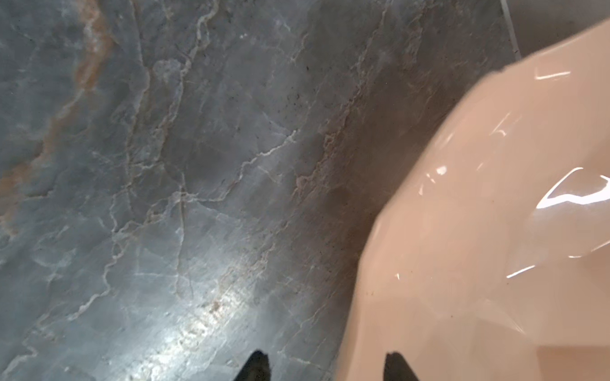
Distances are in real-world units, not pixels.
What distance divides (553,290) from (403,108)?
0.563 ft

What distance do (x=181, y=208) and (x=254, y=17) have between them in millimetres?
81

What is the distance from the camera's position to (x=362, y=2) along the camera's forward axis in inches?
5.52

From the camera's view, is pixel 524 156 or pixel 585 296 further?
pixel 585 296

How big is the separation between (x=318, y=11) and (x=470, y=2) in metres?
0.090

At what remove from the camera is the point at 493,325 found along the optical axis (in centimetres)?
20.3

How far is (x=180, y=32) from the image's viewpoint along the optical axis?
121 mm

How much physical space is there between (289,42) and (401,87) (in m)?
0.062

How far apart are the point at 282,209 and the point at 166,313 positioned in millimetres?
68

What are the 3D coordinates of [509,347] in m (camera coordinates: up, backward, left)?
(-0.104, -0.201, -0.145)

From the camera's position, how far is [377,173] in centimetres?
16.3

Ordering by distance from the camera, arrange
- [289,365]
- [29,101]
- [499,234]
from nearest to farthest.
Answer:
[29,101]
[289,365]
[499,234]

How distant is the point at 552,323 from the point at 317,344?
17.2 centimetres

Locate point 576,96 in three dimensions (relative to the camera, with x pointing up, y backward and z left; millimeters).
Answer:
(43, -135, -131)

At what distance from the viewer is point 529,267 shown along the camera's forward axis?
205 mm

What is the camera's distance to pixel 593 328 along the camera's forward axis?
19.2cm

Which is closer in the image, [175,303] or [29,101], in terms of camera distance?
[29,101]

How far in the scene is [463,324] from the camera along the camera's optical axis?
19.8 centimetres

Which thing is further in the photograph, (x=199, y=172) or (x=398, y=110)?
(x=398, y=110)

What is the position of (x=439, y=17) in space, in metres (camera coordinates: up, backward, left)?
(0.086, -0.155, -0.072)

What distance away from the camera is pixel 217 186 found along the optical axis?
138mm

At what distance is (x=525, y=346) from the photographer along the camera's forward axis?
0.662 feet

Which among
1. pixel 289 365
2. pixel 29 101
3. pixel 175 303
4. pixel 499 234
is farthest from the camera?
pixel 499 234
